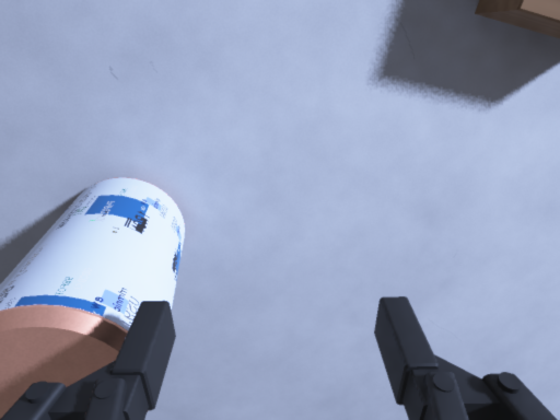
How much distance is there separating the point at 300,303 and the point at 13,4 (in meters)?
0.240

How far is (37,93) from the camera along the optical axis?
192 millimetres

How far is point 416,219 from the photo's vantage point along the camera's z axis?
259mm

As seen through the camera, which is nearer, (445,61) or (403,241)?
(445,61)

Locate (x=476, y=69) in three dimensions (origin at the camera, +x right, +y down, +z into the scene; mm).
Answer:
(117, -83, 221)

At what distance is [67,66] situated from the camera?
7.45 inches

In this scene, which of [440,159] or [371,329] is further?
[371,329]

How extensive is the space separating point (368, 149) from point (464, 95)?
0.066 metres

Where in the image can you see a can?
[86, 284]

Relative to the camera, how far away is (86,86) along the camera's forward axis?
0.194 metres

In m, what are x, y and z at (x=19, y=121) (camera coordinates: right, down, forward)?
(-0.138, -0.047, 0.197)

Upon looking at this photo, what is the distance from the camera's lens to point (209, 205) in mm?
232

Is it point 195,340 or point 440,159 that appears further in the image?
point 195,340

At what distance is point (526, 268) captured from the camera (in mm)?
294

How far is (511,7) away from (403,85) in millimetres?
61

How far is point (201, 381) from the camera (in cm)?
29.4

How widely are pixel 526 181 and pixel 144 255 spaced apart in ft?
0.832

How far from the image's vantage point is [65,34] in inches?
7.22
